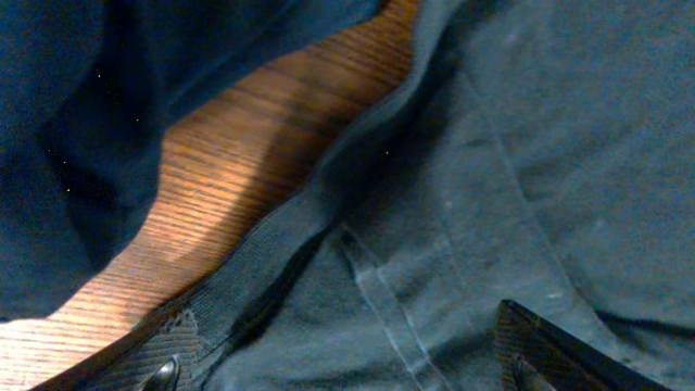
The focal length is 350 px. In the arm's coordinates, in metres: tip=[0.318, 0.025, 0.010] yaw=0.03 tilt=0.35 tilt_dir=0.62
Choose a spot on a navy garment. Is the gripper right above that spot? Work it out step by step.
Navy garment: pixel (114, 64)
Going straight down, the gripper lands at: (327, 284)
Gap right in the image ≈ -0.042 m
Gap up in the image ≈ 0.062 m
Image right, in the arm's axes = (cos(yaw), sin(yaw)) = (cos(0.03), sin(0.03)) = (1.000, 0.030)
Image up, in the arm's axes = (-sin(yaw), cos(yaw)) = (-0.030, 1.000)
Move = gap right * image right + gap up * image up = -0.042 * (1.000, 0.030) + 0.062 * (-0.030, 1.000) = (-0.044, 0.061) m
Target = tip + move = (0.318, 0.025) + (-0.044, 0.061) = (0.274, 0.086) m
Length of the move = sqrt((-0.044)^2 + 0.061^2) = 0.075 m
Lined up (within 0.02 m)? 0.075 >= 0.02, so no
